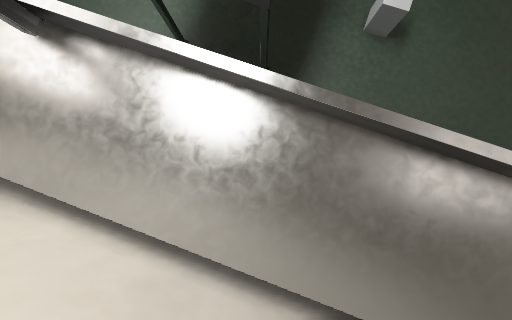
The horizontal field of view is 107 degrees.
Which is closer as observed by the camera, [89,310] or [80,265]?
[89,310]

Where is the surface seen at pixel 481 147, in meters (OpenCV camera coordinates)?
(0.744, -0.041, 0.630)

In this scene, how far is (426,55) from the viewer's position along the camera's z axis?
5.467 feet

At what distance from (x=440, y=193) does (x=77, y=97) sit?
1490mm

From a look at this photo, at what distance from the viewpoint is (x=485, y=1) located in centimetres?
168.1

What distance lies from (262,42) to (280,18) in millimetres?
675

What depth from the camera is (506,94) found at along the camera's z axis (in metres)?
1.62

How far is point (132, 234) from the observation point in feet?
3.09

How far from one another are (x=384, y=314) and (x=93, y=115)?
1.36 metres

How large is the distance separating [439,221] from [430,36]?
1835 millimetres

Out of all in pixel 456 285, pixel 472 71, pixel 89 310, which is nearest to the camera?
pixel 89 310

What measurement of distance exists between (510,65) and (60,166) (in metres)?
3.21

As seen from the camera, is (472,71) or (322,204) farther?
(472,71)

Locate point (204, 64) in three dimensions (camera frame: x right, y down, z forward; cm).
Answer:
(-18.7, -34.6, 69.2)

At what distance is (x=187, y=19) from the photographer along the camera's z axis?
5.779 ft

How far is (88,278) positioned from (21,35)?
3.444ft

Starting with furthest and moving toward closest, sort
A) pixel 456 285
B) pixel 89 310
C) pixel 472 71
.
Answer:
pixel 472 71 > pixel 456 285 > pixel 89 310

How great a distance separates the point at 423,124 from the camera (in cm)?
64.1

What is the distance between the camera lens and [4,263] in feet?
1.82

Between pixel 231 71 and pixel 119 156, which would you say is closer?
pixel 231 71

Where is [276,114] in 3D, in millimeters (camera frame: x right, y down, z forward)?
(82, -181, 761)

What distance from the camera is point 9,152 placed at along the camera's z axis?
787 mm

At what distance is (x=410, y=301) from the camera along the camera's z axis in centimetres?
69.8
